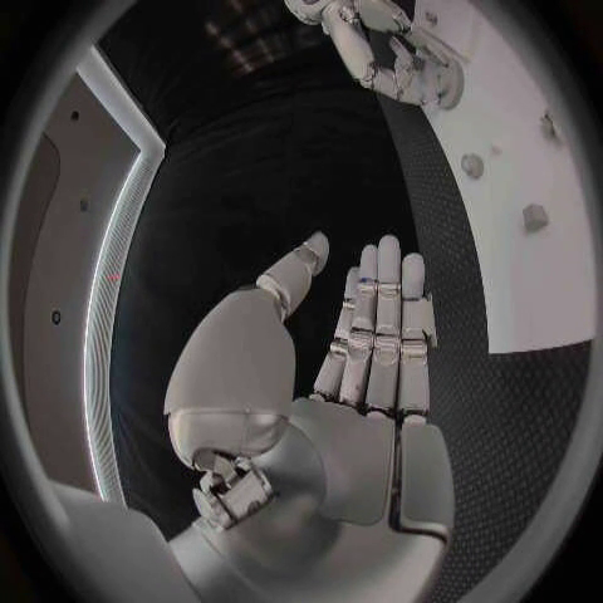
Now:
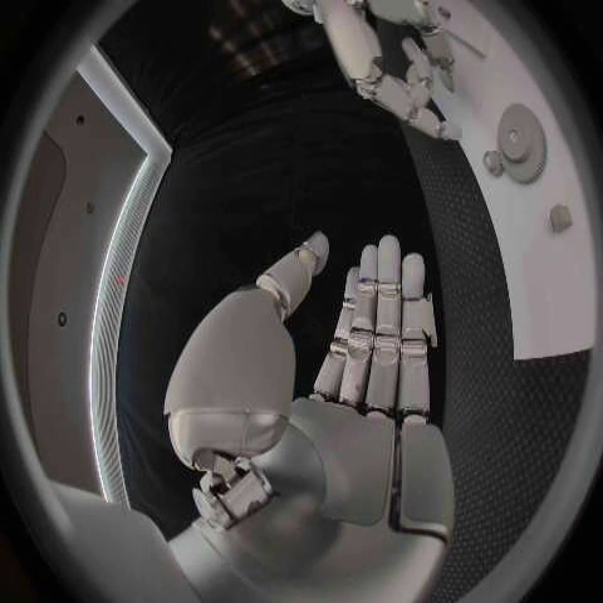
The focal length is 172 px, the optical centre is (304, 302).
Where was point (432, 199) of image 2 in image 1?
[417, 200]
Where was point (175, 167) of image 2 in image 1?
[168, 164]
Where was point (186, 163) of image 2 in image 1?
[180, 161]
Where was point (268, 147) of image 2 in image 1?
[261, 145]
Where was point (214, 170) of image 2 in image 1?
[207, 167]
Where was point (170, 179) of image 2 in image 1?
[163, 176]
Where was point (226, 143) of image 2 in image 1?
[220, 141]
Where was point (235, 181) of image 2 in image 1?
[229, 179]
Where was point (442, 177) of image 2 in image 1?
[427, 180]
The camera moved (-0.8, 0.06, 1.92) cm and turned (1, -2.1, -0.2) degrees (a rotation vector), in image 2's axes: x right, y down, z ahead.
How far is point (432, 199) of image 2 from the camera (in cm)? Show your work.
Match in image 1: (417, 200)
Lens distortion: too large to triangulate
Depth ~ 24.9 cm
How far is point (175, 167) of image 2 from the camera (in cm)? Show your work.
Match in image 1: (168, 164)
Lens distortion: too large to triangulate
Depth ~ 108.7 cm
